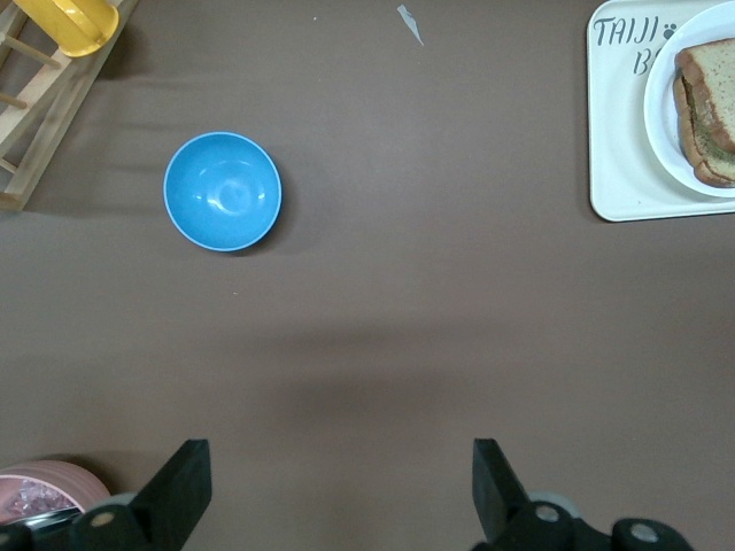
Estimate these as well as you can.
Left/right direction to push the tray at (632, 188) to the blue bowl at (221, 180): left.
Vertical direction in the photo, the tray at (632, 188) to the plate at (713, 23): up.
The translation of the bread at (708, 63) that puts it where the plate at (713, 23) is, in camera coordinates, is 1.7 centimeters to the right, 5.4 centimeters up and 1.6 centimeters forward.
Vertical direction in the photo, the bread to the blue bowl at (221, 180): down.
